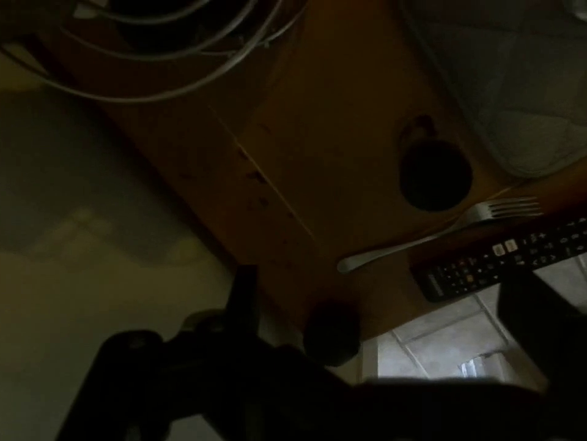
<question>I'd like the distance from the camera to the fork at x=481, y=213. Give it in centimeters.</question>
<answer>about 37.7 centimeters</answer>
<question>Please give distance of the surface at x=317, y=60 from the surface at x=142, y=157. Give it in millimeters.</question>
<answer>about 196 millimeters</answer>
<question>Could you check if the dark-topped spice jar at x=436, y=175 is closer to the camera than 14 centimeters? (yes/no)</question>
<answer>no</answer>
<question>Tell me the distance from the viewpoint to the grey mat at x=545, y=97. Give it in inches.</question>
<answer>about 12.6 inches</answer>
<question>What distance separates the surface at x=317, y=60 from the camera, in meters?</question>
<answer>about 0.344 meters</answer>
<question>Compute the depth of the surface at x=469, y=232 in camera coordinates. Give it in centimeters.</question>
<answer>about 38.8 centimeters</answer>
